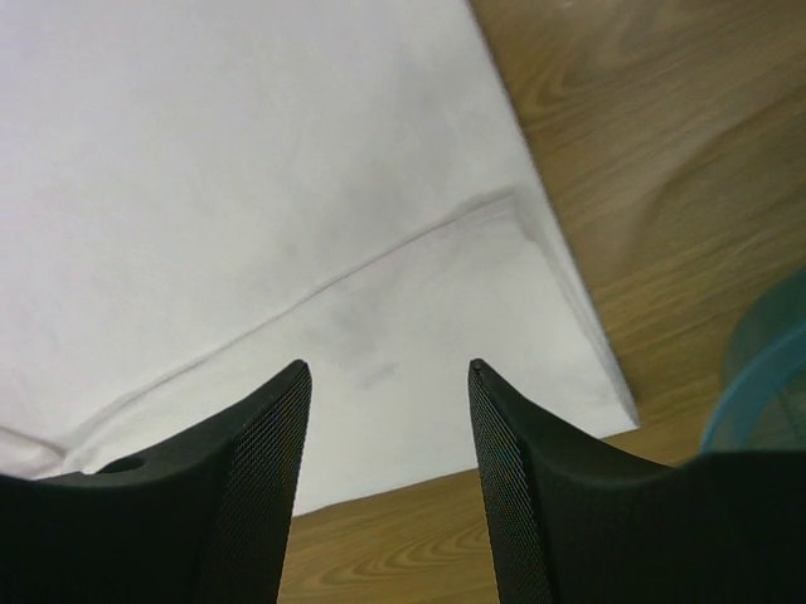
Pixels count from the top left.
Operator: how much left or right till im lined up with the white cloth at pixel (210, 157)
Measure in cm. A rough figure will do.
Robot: 9 cm to the left
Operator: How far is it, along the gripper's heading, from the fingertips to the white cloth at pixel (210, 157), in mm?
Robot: 130 mm
